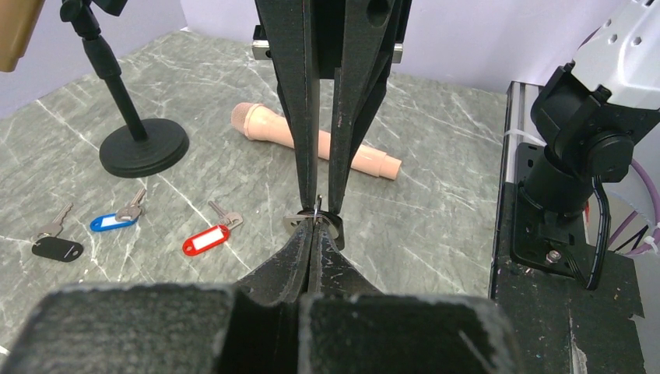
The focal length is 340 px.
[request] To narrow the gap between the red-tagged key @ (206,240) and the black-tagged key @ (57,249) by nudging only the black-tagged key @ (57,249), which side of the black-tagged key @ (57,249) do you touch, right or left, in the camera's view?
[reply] left
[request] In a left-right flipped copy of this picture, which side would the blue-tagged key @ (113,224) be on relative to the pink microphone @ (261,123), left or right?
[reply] right
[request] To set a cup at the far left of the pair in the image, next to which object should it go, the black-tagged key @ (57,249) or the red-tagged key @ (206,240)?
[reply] the black-tagged key
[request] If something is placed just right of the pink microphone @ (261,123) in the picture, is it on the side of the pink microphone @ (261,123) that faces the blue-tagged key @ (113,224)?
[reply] no
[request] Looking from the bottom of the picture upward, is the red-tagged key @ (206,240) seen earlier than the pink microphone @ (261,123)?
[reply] yes
